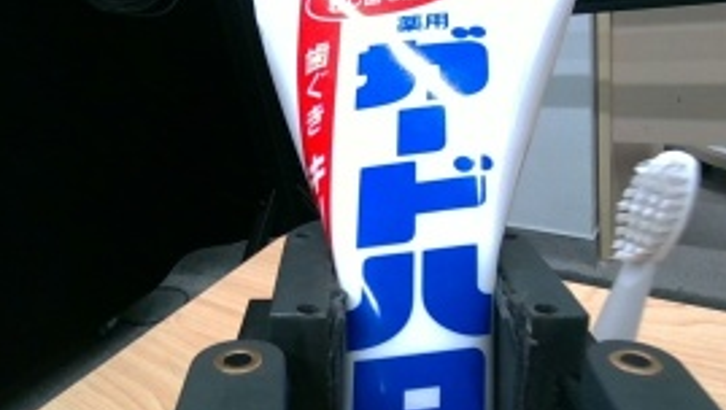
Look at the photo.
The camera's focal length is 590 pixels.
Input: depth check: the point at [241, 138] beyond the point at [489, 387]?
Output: yes
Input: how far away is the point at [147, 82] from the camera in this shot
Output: ~134 centimetres
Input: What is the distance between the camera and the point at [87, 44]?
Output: ~122 centimetres
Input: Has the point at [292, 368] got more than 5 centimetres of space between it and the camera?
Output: yes
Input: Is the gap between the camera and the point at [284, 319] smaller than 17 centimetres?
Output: yes
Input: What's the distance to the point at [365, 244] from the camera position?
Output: ~9 centimetres
